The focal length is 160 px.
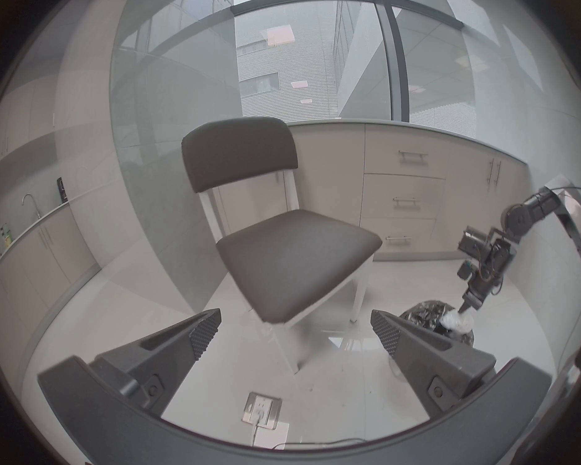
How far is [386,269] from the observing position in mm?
882

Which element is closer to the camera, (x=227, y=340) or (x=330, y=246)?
(x=330, y=246)

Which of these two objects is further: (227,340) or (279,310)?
(227,340)

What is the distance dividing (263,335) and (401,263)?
92.2cm

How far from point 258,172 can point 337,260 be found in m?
0.380

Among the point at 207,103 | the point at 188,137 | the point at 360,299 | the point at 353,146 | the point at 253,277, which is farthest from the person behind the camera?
the point at 207,103

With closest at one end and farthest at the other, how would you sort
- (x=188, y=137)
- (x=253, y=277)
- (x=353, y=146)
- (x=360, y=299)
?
(x=253, y=277), (x=188, y=137), (x=360, y=299), (x=353, y=146)

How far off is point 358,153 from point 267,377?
0.973 meters

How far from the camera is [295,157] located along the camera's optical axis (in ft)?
1.914

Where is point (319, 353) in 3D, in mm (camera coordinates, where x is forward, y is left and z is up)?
(527, -111, -471)

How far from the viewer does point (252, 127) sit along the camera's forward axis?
45.5 centimetres

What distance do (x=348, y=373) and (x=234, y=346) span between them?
46.8cm

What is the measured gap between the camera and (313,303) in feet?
0.923

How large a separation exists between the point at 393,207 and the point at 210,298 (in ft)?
3.604

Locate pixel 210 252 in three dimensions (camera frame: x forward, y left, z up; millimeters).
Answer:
(845, 449, -113)

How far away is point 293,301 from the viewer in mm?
265

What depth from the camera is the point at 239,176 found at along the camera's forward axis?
18.80 inches

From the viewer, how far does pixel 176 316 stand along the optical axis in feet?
2.292

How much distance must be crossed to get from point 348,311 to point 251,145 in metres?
0.790

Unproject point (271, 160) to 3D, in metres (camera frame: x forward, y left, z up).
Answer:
(0.529, 0.066, 0.251)

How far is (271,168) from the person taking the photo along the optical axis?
0.542 m

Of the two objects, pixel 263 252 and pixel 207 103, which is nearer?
pixel 263 252

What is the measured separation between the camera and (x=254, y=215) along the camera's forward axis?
34.80 inches
